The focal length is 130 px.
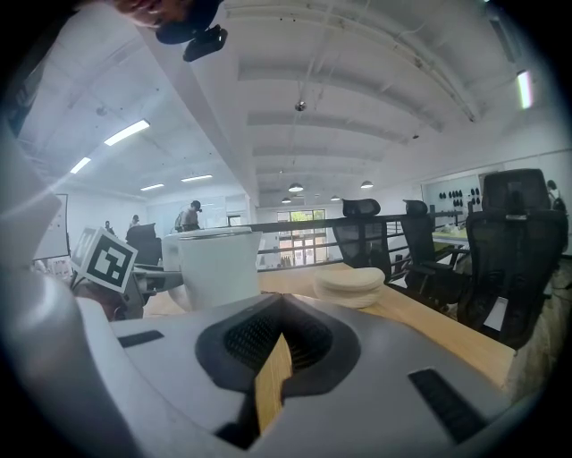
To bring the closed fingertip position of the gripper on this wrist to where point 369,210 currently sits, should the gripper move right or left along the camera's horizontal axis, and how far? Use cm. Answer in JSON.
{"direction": "right", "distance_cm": 69.3}

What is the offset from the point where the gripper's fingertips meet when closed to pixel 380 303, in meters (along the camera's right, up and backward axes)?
(0.292, -0.179, -0.217)

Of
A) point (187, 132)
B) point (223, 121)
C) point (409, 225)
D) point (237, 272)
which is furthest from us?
point (187, 132)

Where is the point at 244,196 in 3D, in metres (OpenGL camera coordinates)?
(-1.749, 1.280, -5.579)

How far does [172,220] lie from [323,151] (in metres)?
6.676

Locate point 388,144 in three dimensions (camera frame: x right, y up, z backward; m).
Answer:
(3.851, 3.057, -3.866)

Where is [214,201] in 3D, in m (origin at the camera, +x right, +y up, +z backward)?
(-3.035, 1.058, -5.405)

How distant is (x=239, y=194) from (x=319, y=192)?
149.67 inches

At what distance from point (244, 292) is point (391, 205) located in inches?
244.35

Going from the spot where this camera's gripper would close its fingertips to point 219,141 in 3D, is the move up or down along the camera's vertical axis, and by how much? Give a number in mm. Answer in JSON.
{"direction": "up", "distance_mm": 1186}

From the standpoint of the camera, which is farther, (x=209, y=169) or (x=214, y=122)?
(x=209, y=169)

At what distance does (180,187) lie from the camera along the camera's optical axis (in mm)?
5159

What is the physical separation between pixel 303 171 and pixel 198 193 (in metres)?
4.761

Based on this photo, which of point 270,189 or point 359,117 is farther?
point 270,189

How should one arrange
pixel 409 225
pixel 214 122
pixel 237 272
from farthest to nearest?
1. pixel 214 122
2. pixel 409 225
3. pixel 237 272

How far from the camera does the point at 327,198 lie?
21.280ft

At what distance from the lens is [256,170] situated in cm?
566.3

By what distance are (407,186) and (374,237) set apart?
4.901m

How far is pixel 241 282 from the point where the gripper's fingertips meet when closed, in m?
0.121

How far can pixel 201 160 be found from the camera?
4.467m

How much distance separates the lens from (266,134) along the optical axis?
11.751ft

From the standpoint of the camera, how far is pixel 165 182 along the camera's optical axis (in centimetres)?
499.7

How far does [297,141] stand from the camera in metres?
4.070

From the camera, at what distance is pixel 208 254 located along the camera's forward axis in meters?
0.176

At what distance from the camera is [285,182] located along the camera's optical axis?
6373 mm

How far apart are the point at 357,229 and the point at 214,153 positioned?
5.204m

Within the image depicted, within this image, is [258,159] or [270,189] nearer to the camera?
[258,159]
